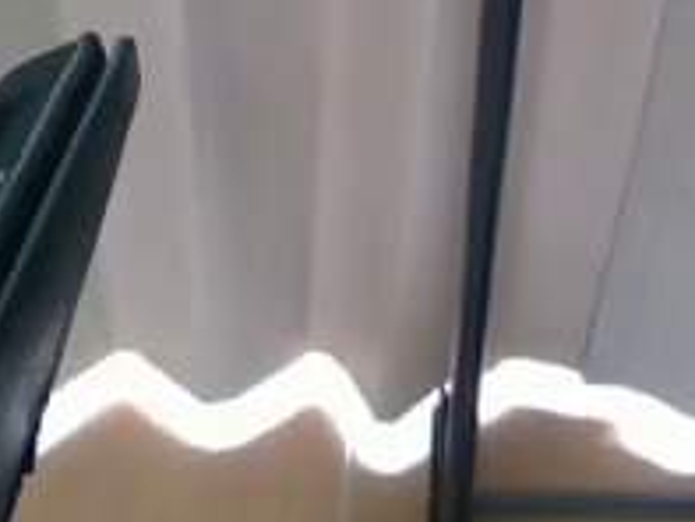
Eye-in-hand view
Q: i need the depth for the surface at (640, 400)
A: 106.8 centimetres
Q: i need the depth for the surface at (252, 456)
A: 109.4 centimetres
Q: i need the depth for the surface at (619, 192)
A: 92.2 centimetres
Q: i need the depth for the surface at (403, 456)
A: 107.8 centimetres
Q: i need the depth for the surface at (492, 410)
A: 110.9 centimetres
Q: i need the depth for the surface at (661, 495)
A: 104.0 centimetres
